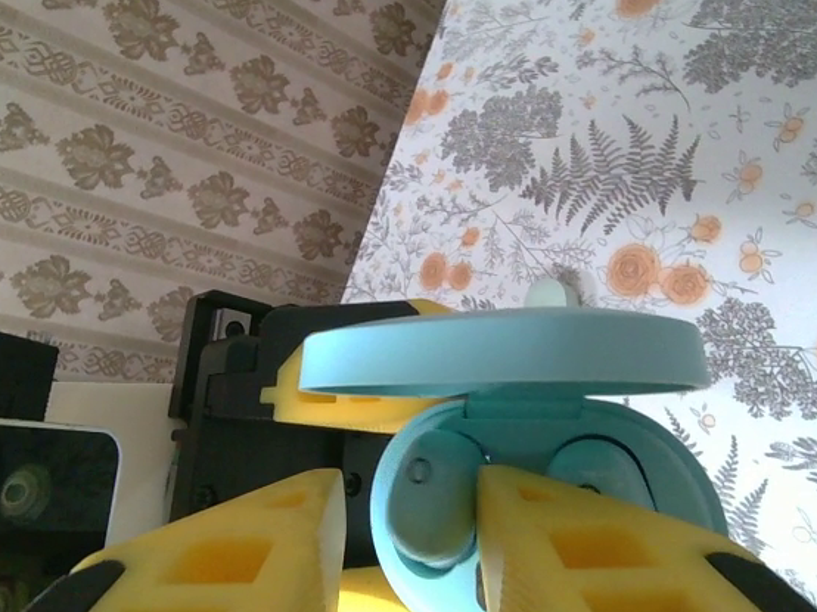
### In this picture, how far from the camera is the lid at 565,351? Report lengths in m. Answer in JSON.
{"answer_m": 0.063}

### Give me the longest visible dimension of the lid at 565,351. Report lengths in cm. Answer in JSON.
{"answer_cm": 5.3}

